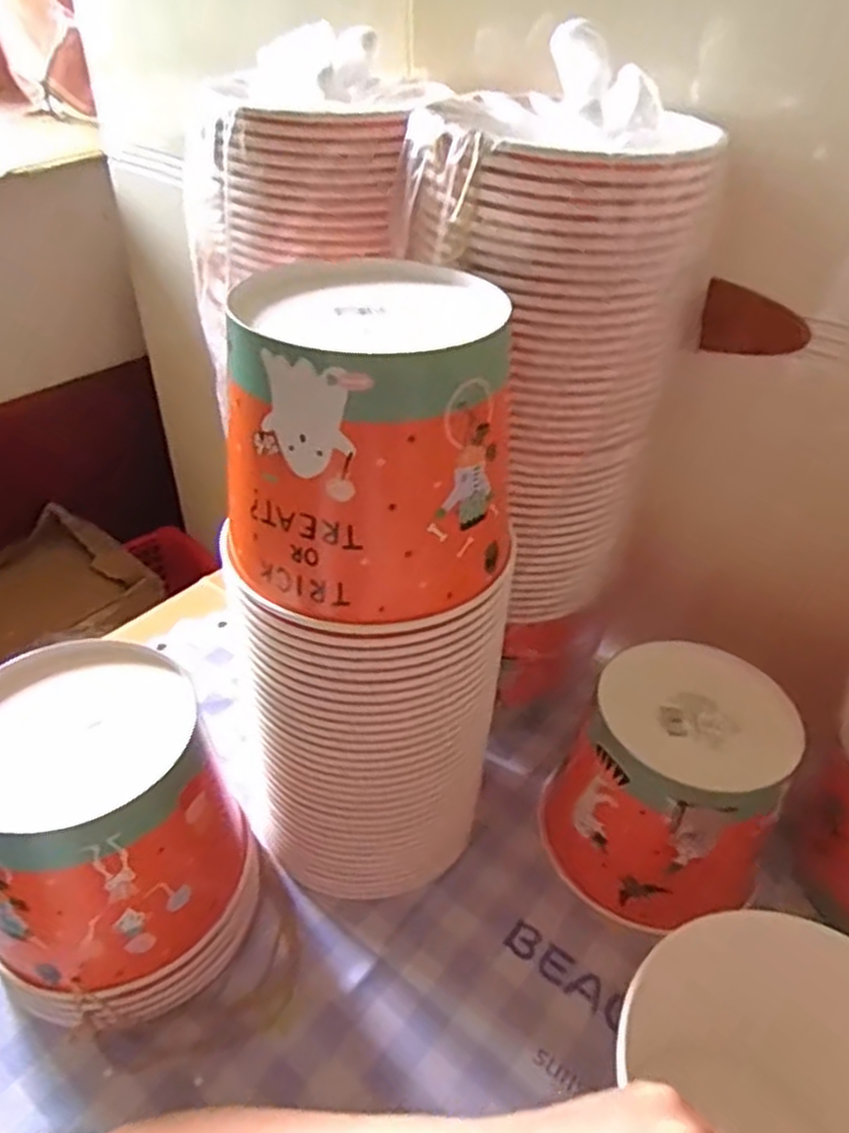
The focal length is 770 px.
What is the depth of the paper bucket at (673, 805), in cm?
53.0
